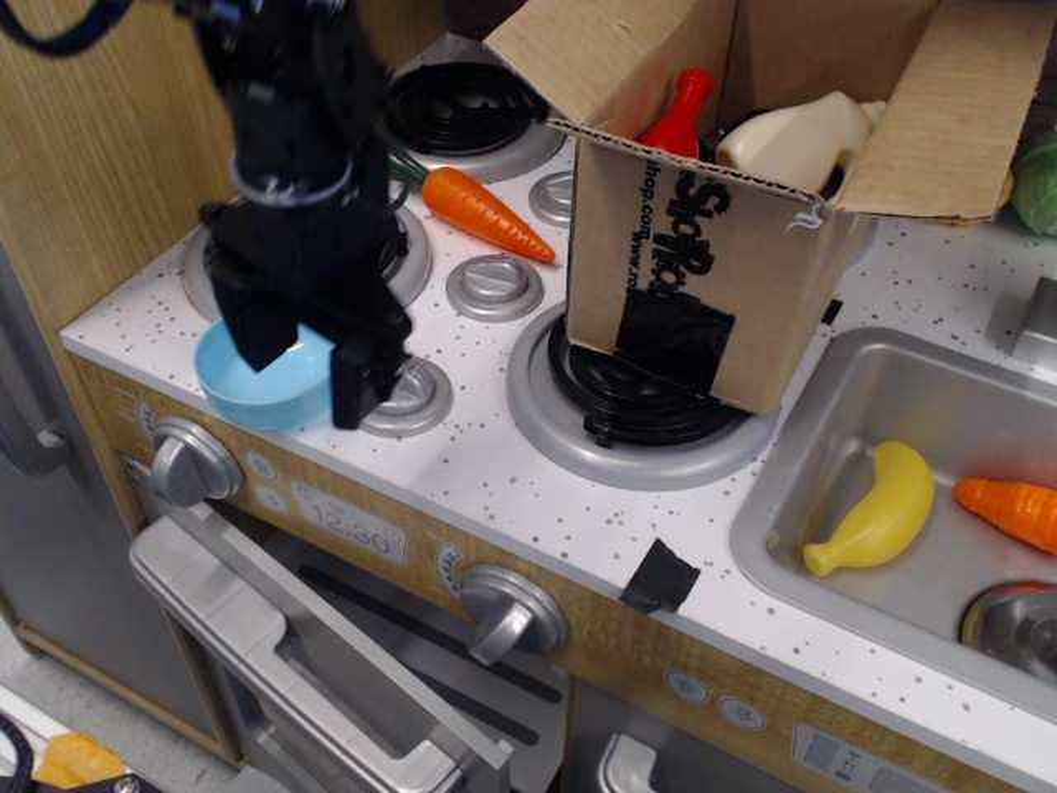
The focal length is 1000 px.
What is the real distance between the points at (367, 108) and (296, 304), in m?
0.088
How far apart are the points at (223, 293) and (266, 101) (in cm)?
10.5
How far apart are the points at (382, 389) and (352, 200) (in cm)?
8.6
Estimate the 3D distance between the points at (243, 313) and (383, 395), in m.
0.064
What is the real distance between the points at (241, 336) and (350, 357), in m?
0.067
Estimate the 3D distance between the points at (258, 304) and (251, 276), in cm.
2.2
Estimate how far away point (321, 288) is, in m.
0.363
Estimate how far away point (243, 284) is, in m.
0.389
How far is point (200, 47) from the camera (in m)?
0.303
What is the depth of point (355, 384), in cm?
37.2
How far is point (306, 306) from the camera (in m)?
0.382
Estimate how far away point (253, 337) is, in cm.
41.2
